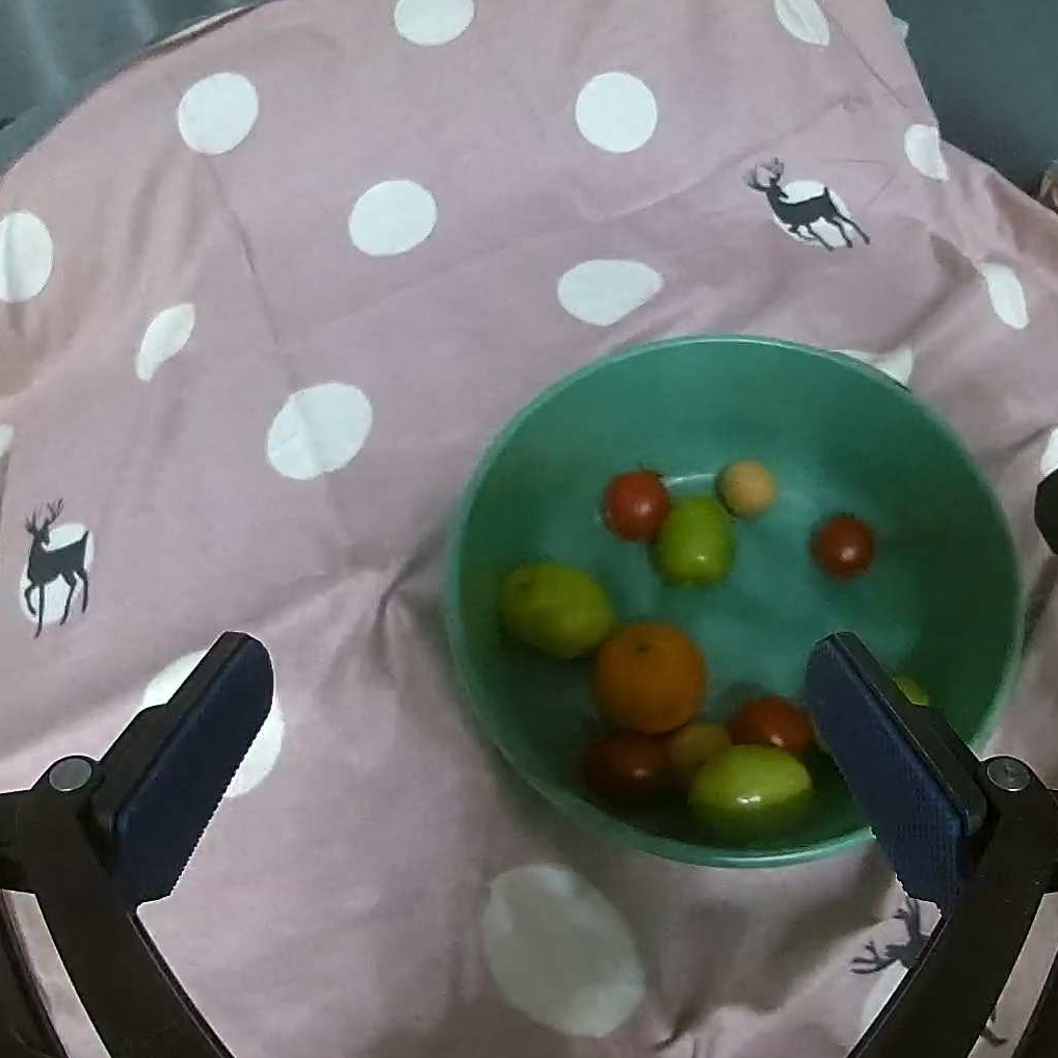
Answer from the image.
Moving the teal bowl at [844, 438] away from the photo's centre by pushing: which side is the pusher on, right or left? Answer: left
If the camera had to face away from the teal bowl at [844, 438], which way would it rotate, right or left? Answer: left
